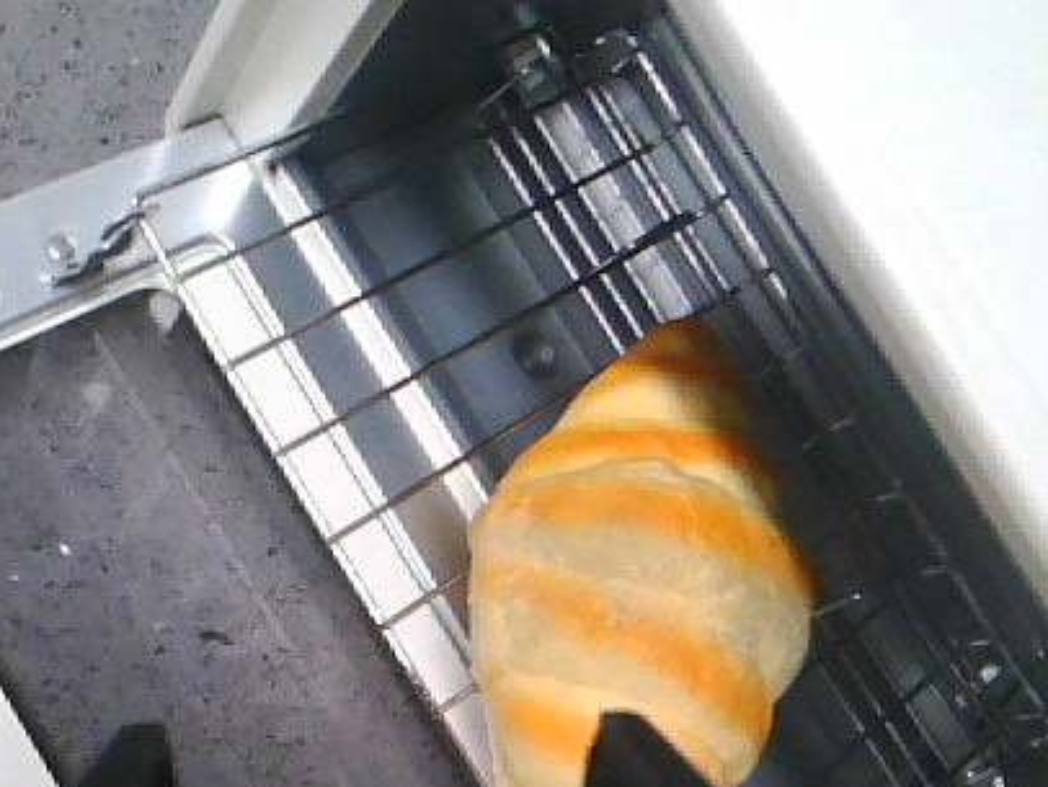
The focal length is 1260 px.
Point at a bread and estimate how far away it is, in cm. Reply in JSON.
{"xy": [638, 584], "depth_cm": 26.0}
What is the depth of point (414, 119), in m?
0.370
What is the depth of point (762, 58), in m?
0.203
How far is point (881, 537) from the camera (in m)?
0.395
